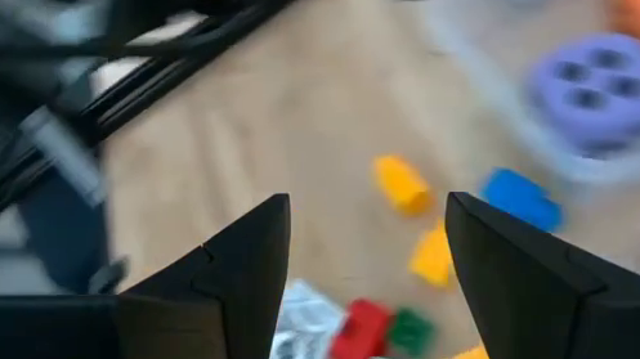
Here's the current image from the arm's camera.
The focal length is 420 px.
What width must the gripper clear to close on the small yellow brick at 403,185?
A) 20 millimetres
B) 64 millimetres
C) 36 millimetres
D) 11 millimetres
C) 36 millimetres
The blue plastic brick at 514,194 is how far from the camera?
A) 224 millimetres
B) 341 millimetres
B) 341 millimetres
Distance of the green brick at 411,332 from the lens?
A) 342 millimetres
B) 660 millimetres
A) 342 millimetres
